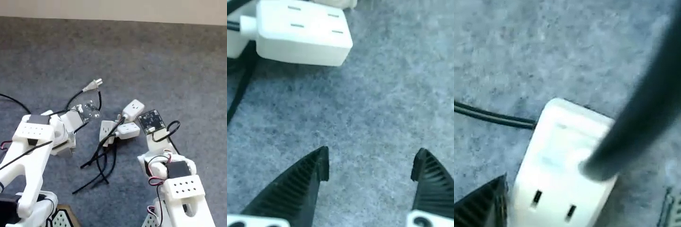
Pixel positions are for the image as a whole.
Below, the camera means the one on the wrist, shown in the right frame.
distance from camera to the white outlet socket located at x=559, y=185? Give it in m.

about 0.116 m

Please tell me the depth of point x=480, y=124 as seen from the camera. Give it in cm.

about 13.6 cm

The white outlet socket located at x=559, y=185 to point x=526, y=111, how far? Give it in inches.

about 1.3 in

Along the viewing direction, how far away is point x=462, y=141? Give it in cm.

about 13.9 cm

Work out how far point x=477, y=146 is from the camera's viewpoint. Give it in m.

about 0.138 m

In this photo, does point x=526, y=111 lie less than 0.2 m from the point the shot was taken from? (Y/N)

Y

